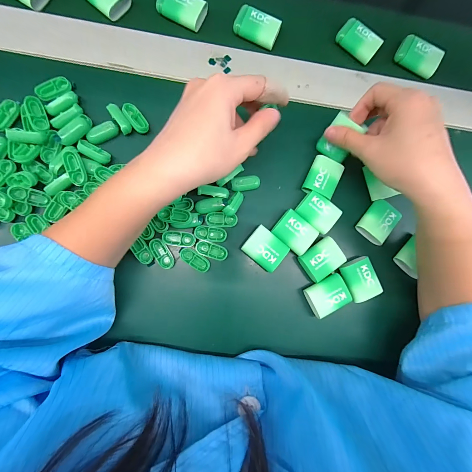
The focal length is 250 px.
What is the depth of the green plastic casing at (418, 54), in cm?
30.3
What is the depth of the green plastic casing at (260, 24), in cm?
28.6
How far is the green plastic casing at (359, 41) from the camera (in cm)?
30.0
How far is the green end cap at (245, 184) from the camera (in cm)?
26.6
